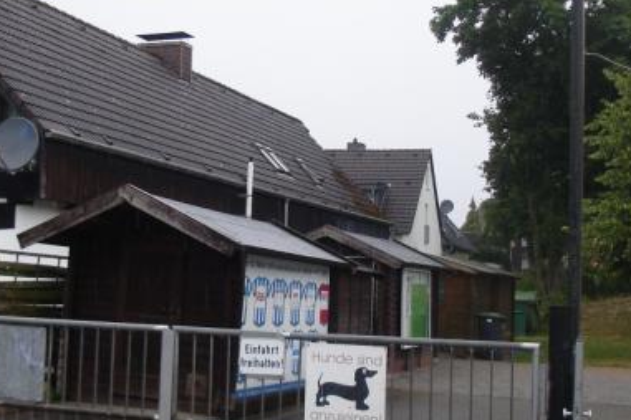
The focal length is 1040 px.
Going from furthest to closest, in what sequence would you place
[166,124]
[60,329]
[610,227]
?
[610,227] → [166,124] → [60,329]

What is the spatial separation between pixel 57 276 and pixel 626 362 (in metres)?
17.9

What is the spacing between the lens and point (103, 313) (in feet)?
45.3

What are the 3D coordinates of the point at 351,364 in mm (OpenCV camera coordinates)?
(263, 1125, 7606)

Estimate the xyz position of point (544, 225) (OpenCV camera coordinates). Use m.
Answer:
(8.96, 0.61, 41.32)

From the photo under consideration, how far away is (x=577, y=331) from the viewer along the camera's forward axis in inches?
270

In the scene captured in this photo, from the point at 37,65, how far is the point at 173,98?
567cm

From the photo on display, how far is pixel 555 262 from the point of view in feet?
144

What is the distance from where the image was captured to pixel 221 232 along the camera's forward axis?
41.8 feet

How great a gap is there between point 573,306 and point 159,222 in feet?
24.7

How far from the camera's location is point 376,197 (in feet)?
130

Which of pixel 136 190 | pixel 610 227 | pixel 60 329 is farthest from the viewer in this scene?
pixel 610 227

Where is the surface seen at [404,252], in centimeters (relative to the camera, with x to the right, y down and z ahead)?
(229, 108, 2683)

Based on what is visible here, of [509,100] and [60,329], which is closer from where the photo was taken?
[60,329]

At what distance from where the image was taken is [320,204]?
2642cm

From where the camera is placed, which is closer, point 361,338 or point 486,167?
point 361,338

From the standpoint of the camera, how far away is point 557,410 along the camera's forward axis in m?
6.94

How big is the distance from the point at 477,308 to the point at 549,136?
920cm

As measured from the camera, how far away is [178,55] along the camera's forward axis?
25437 millimetres

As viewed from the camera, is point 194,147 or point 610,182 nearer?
point 194,147

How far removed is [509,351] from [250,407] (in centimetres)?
317

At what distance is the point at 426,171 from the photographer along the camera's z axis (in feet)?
134

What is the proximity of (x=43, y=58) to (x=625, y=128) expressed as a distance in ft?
56.5
